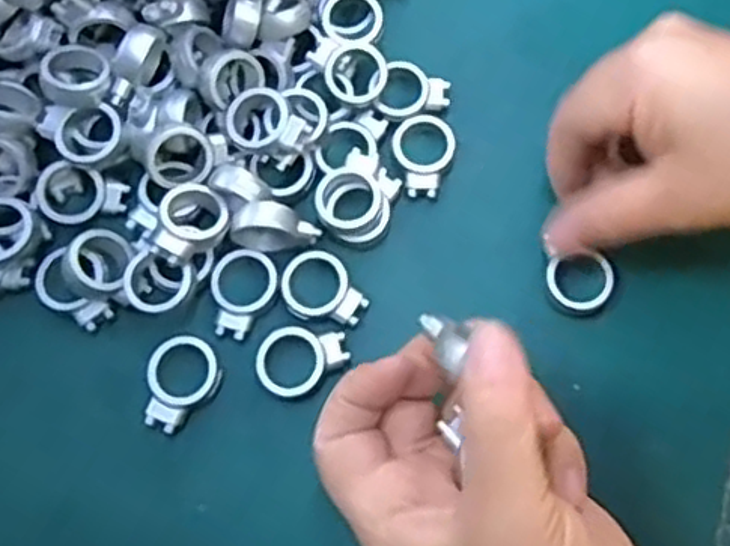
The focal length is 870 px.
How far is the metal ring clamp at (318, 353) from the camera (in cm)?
32.7
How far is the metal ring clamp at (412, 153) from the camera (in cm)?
35.9
